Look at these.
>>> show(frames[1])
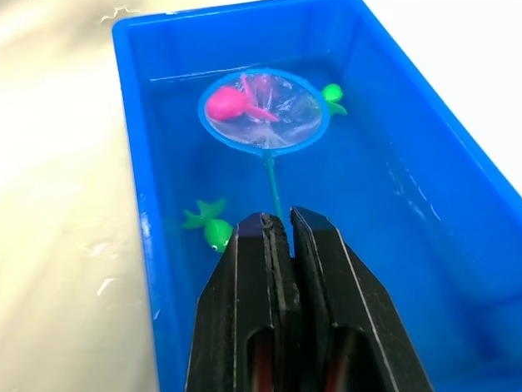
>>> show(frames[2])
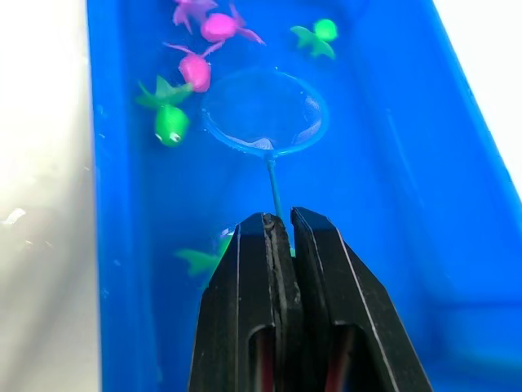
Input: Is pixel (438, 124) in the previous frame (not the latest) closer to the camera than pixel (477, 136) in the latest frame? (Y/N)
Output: N
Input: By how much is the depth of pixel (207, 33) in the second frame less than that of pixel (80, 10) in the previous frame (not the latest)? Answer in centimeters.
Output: 16.6
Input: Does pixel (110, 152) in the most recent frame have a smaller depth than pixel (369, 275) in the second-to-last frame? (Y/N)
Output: N
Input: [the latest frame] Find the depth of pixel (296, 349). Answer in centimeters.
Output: 6.2
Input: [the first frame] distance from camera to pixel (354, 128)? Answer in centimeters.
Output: 26.8
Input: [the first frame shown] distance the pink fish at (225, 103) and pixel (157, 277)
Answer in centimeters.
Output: 10.6
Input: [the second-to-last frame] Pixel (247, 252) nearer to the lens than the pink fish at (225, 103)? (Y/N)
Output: Y
